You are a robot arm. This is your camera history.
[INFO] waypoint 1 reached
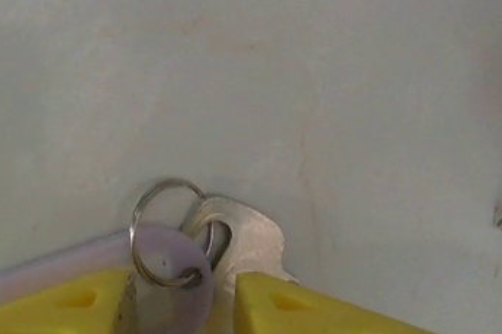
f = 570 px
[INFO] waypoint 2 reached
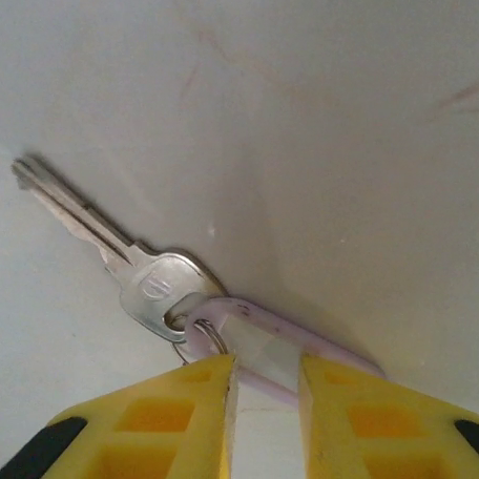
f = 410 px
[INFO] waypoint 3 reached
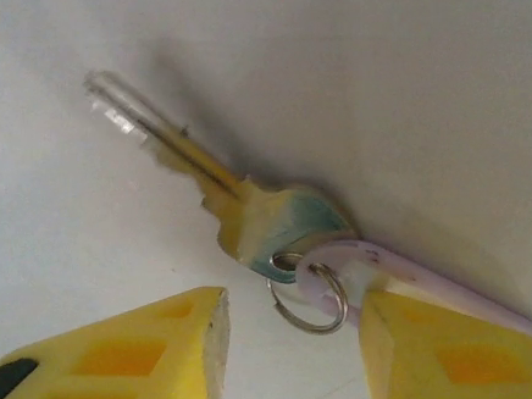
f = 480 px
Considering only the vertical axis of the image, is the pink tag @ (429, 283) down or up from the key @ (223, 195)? down
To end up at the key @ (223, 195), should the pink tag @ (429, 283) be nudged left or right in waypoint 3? left
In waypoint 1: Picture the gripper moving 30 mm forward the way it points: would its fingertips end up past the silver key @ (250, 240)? Yes.
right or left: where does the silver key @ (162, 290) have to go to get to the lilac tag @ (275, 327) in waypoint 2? right
